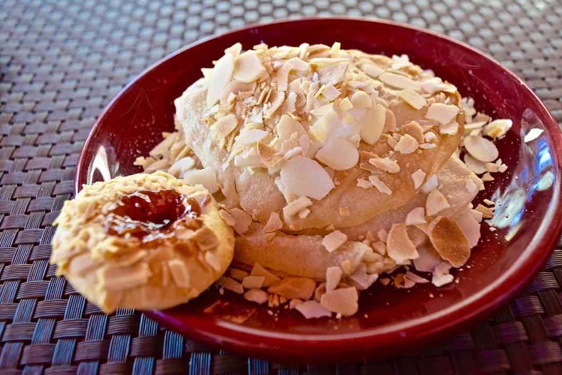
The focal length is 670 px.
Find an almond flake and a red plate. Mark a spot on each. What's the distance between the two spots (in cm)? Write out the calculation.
Almond flake: pixel (305, 178), depth ≈ 21.4 cm
Red plate: pixel (381, 303), depth ≈ 20.2 cm
Gap across the image ≈ 4.4 cm
Depth gap = 21.4 - 20.2 = 1.2 cm
Distance = √(gap across the image² + depth gap²) = √(4.4² + 1.2²) = 4.6 cm
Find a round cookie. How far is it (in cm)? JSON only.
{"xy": [142, 241], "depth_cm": 18.9}
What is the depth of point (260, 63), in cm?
23.9
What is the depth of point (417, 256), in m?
0.208
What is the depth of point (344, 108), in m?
0.220
